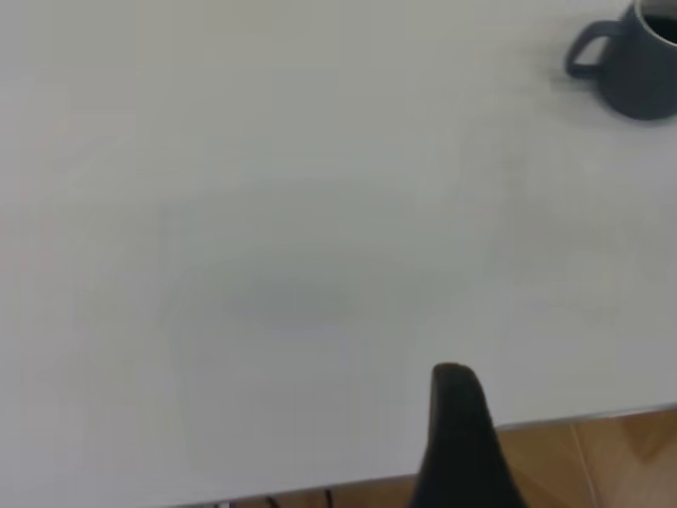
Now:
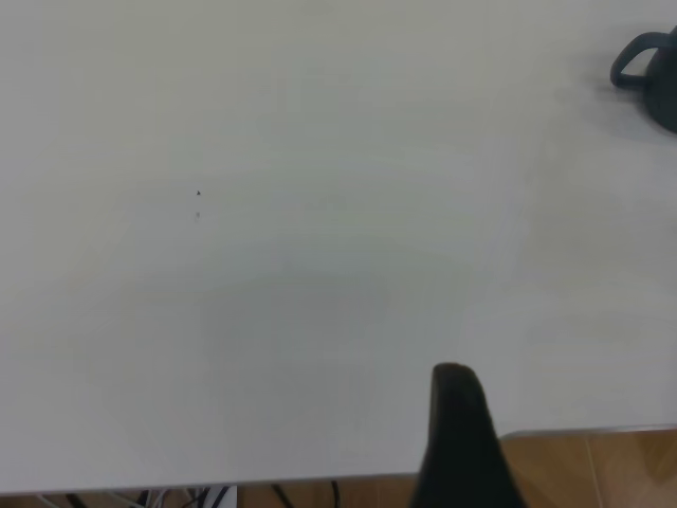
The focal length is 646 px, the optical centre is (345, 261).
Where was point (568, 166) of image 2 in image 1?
[530, 158]
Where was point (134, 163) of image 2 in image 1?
[95, 188]
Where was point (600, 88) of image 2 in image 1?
[553, 79]
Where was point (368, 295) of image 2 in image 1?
[344, 302]
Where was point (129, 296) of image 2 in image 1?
[100, 324]
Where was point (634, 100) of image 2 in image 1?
[589, 88]
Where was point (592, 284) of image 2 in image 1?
[564, 272]
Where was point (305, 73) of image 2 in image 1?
[262, 85]
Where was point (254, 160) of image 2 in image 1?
[218, 175]
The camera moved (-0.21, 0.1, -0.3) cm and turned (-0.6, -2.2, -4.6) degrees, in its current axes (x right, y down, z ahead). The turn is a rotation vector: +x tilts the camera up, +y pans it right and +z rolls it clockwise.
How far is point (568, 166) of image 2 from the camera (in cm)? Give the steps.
Match in image 1: (530, 158)
Lens distortion: small
With the camera's turn undone = (530, 158) rotated by (0.6, 2.2, 4.6) degrees = (566, 166)
Parallax in x = 566 - 568 = -2 px, too small to triangulate
Depth ~ 55.9 cm
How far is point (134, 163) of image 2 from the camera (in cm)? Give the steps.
Match in image 1: (95, 188)
Lens distortion: small
With the camera's turn undone = (95, 188) rotated by (0.6, 2.2, 4.6) degrees = (130, 164)
Parallax in x = 130 - 134 = -4 px, too small to triangulate
Depth ~ 56.1 cm
